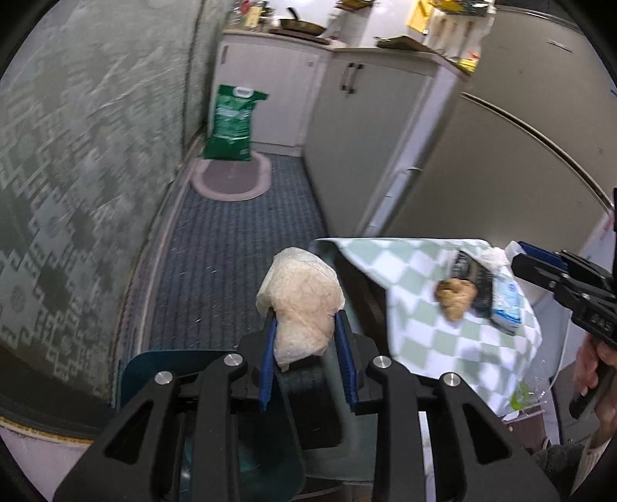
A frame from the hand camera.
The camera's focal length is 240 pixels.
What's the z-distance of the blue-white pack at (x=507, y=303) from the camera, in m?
0.216 metres
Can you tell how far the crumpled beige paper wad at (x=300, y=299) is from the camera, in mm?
115 millimetres
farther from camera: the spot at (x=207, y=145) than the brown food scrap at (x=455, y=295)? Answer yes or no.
yes
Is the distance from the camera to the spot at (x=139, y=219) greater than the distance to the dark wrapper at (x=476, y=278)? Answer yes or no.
yes
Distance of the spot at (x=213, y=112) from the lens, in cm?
101.0 centimetres
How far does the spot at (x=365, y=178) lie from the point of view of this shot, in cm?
66.0 centimetres
